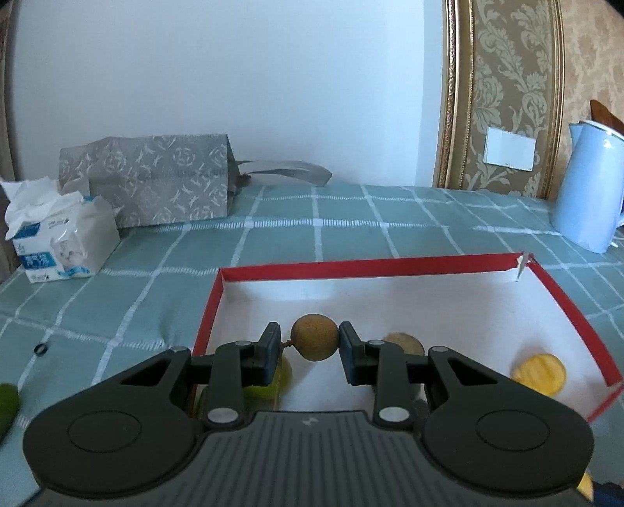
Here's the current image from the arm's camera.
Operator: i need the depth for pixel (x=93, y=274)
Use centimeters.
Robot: About 28.2 centimeters
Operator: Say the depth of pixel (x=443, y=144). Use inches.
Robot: About 22.0 inches
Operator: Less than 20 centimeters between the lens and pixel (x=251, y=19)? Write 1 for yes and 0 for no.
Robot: 0
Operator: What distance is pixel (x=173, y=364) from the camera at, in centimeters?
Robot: About 8.1 centimeters
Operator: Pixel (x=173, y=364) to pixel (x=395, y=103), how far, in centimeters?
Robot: About 70.8 centimeters
